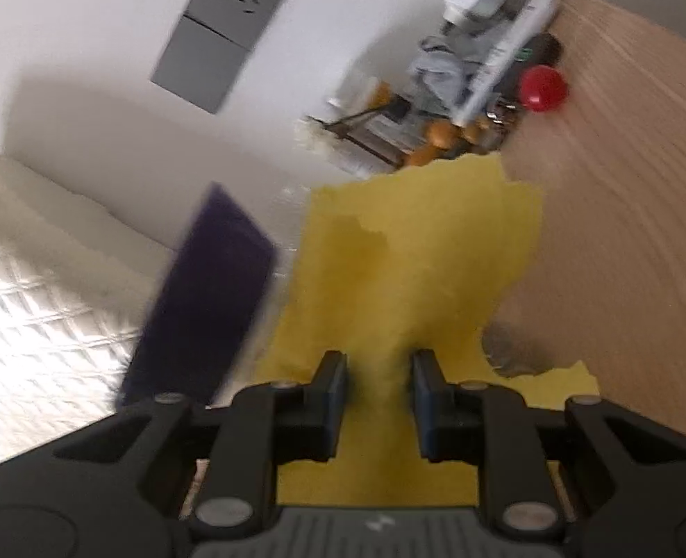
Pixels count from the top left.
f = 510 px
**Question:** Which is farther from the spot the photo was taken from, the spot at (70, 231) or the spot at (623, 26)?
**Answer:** I think the spot at (70, 231).

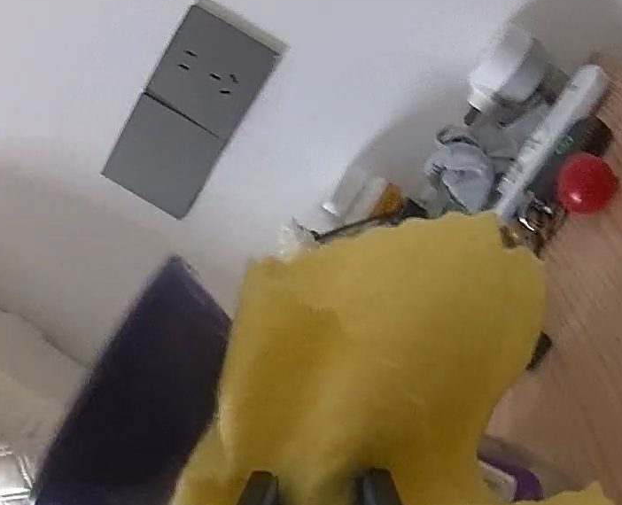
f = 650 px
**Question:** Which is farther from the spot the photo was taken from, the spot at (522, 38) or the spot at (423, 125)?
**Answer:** I think the spot at (423, 125).

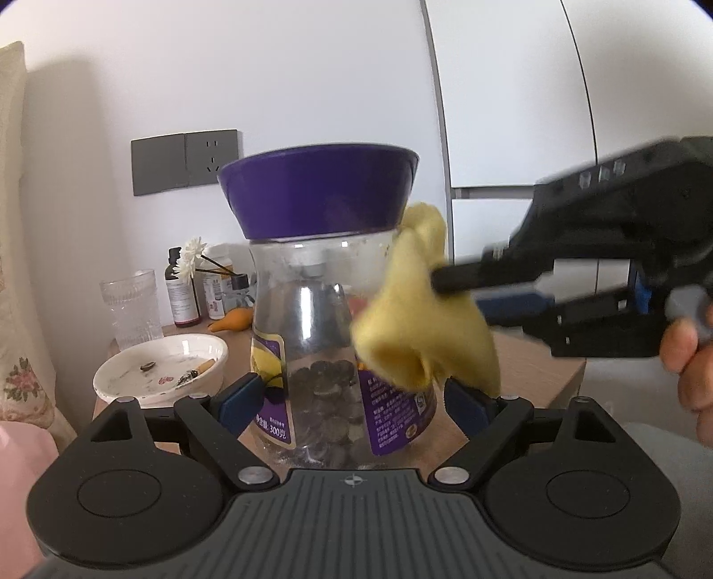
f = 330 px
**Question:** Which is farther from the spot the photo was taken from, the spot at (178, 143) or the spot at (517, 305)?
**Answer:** I think the spot at (178, 143).

